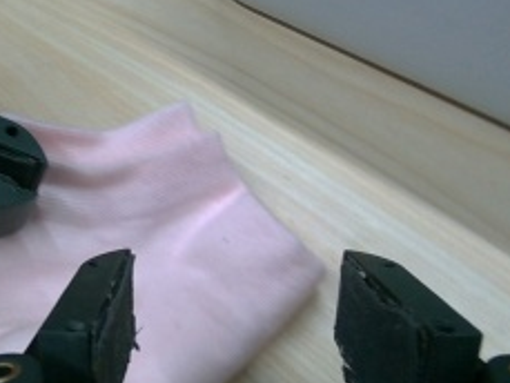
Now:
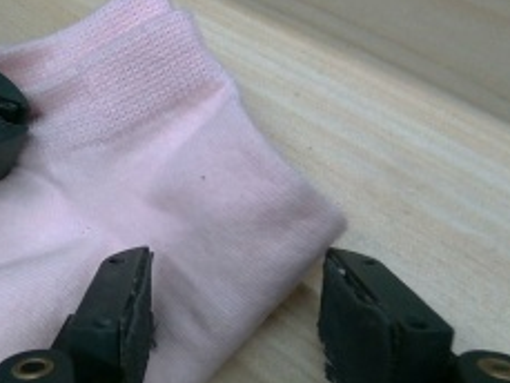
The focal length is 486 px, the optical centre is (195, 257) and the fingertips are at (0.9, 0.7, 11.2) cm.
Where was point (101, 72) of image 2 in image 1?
[153, 165]
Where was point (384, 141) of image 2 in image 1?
[348, 219]
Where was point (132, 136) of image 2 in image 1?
[171, 214]
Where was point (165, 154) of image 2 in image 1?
[193, 228]
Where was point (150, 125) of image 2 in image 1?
[185, 208]
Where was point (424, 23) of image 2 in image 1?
[391, 129]
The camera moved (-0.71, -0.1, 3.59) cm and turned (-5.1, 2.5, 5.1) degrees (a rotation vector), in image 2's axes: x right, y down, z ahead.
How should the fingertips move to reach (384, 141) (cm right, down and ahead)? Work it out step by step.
Same point in image 1: (348, 219)
Lens distortion: small
Without the rotation = (348, 219) rotated by (5.1, -2.5, -5.1) degrees = (321, 163)
Shift in x = 321 - 384 = -63 px
Pixels from centre = 321 - 195 = 126 px
Depth = (focal length * move right - pixels from centre * move ahead) / shift = (486 * (-0.71) - 126 * 3.59) / (-63) = (-345.06 - 452.34) / (-63) = -797.4 / (-63) = 12.7 cm
Right of the camera = (x - centre x) * depth / focal length = (384 - 195) * 12.7 / 486 = 4.9 cm
Down from the camera = (y - centre y) * depth / focal length = (141 - 257) * 12.7 / 486 = -3.0 cm
From the fingertips = (right, down, depth) - fingertips = (4.9, -3.0, 12.7) - (0.9, 0.7, 11.2) = (4.0, -3.7, 1.5) cm
Between the fingers? no
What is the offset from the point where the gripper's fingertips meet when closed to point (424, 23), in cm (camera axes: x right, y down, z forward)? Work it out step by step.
Same point in image 1: (391, 129)
Lens distortion: small
Without the rotation = (391, 129) rotated by (5.1, -2.5, -5.1) degrees = (358, 68)
Shift in x = 358 - 424 = -66 px
Pixels from centre = 358 - 195 = 163 px
Depth = (focal length * move right - pixels from centre * move ahead) / shift = (486 * (-0.71) - 163 * 3.59) / (-66) = (-345.06 - 585.17) / (-66) = -930.23 / (-66) = 14.1 cm
Right of the camera = (x - centre x) * depth / focal length = (424 - 195) * 14.1 / 486 = 6.6 cm
Down from the camera = (y - centre y) * depth / focal length = (23 - 257) * 14.1 / 486 = -6.8 cm
From the fingertips = (right, down, depth) - fingertips = (6.6, -6.8, 14.1) - (0.9, 0.7, 11.2) = (5.7, -7.5, 2.9) cm
Between the fingers? no
